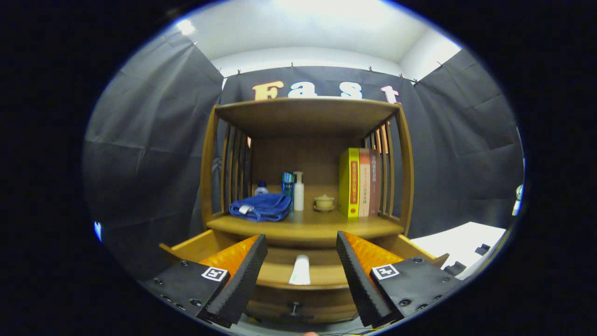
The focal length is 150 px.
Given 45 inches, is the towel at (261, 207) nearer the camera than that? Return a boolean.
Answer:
True
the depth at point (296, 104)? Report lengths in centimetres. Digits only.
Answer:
40
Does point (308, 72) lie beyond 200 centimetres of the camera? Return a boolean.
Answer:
False
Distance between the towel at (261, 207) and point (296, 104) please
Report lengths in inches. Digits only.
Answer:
15
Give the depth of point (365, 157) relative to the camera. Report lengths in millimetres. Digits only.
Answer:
530
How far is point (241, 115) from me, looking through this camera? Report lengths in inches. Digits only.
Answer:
18
